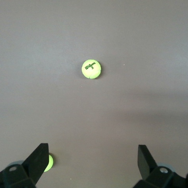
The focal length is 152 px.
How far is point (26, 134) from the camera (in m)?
0.631
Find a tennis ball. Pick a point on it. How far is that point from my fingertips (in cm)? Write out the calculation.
Where the fingertips would meet: pixel (93, 153), depth ~ 16.4 cm
Tennis ball: pixel (91, 69), depth ~ 52.3 cm
Ahead = object depth - fingertip depth = 52.3 - 16.4 = 35.9 cm
Right of the fingertips ~ -2.8 cm
Down from the fingertips ~ -15.4 cm
Total distance = sqrt(ahead**2 + right**2 + down**2) = sqrt(35.9**2 + (-2.8)**2 + (-15.4)**2) = 39.2 cm
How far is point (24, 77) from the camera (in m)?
0.595
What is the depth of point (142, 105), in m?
0.597
